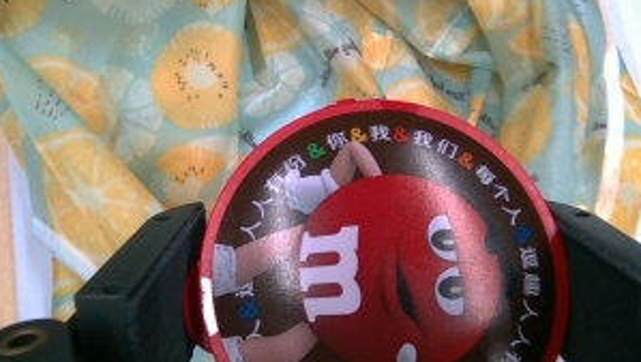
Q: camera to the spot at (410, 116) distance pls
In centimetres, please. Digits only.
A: 8.4
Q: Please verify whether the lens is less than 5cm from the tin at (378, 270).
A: nope
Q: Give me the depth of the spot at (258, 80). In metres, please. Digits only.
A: 0.231
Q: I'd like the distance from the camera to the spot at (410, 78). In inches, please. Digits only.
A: 9.5
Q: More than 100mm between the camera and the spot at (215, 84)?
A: yep
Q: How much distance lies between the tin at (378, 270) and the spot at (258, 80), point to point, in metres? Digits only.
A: 0.168
